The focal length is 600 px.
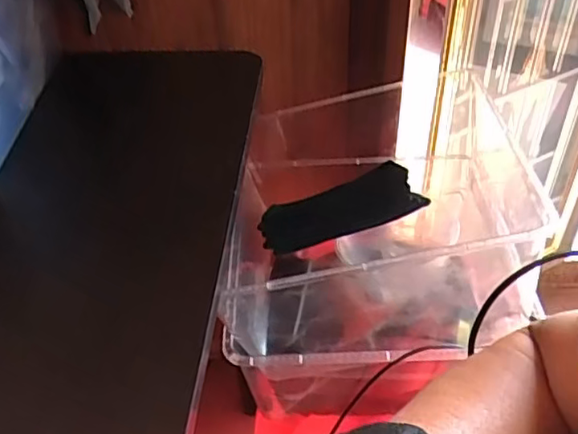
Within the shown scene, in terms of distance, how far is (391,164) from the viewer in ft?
2.381

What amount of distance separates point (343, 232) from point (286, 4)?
0.286 metres

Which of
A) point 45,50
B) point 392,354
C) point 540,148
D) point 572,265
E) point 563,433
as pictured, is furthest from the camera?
point 572,265

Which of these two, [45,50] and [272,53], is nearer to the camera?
[45,50]

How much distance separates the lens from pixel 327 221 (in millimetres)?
723

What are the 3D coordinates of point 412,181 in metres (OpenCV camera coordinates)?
(0.157, -0.045, 0.764)

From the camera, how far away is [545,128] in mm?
1016

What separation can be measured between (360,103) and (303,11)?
14.4 cm

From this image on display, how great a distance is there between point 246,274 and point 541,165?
600mm

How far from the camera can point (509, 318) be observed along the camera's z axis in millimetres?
576

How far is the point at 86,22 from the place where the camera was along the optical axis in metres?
0.643

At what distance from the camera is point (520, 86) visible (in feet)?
2.859

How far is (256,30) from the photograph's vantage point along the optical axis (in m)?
0.743

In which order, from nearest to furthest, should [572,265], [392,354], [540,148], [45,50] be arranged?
[392,354], [45,50], [540,148], [572,265]

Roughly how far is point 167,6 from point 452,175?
39.4 cm

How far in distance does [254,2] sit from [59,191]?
32.2 cm

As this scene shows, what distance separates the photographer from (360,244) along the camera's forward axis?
716mm

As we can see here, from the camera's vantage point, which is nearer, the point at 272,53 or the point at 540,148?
the point at 272,53

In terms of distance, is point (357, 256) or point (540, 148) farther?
point (540, 148)

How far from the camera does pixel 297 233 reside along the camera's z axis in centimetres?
72.1

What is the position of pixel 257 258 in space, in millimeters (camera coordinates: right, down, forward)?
(-37, 49, 706)

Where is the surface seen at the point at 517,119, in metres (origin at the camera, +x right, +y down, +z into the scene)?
(0.362, -0.155, 0.949)

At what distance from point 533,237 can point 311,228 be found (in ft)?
1.034
